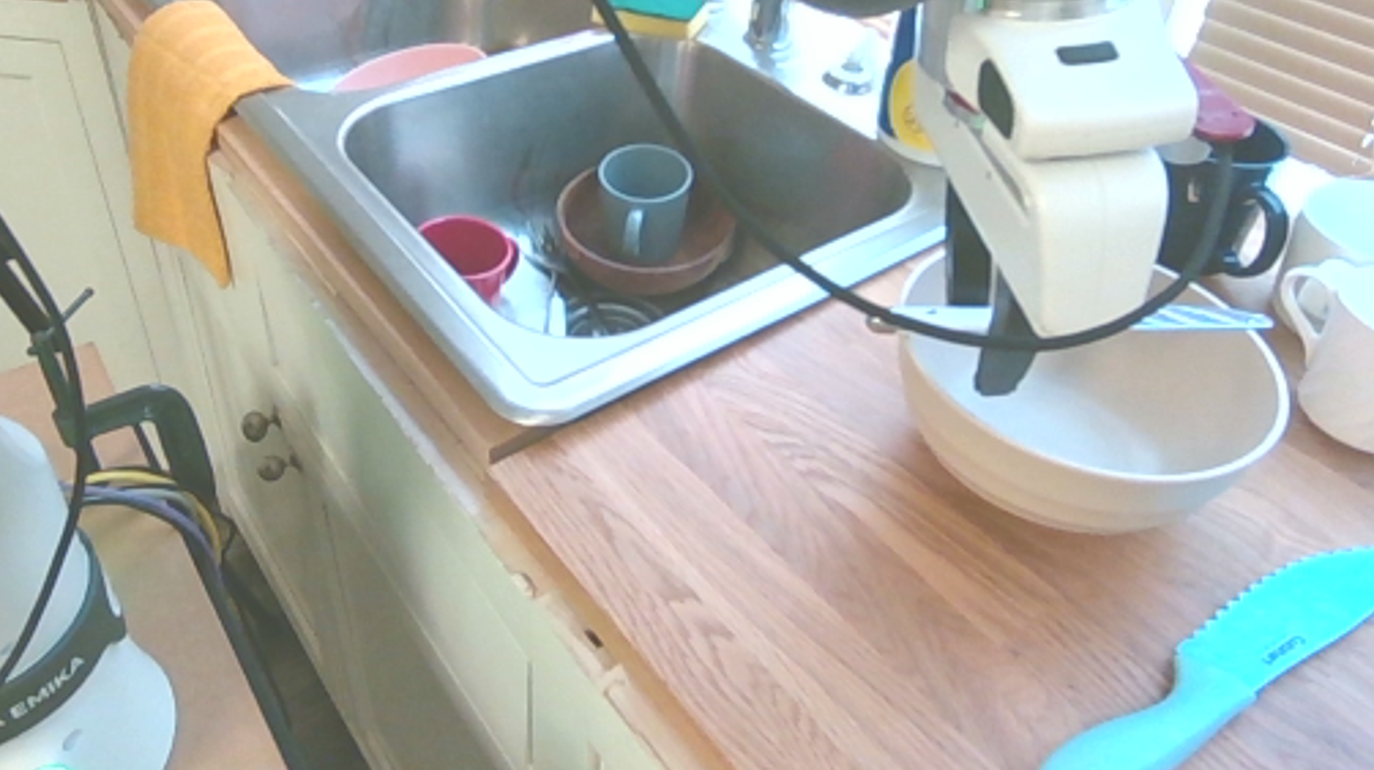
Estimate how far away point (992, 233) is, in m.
0.464
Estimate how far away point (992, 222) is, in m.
0.463
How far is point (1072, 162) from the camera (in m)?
0.393
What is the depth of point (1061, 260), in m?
0.399
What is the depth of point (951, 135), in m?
0.512
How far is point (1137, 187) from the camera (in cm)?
38.8
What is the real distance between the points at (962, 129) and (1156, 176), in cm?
11.4
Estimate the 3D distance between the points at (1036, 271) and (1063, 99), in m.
0.067
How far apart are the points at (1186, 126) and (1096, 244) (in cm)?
5.1
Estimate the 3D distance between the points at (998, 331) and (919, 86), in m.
0.143
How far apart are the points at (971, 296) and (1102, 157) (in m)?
0.193
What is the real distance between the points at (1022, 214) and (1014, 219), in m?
0.010
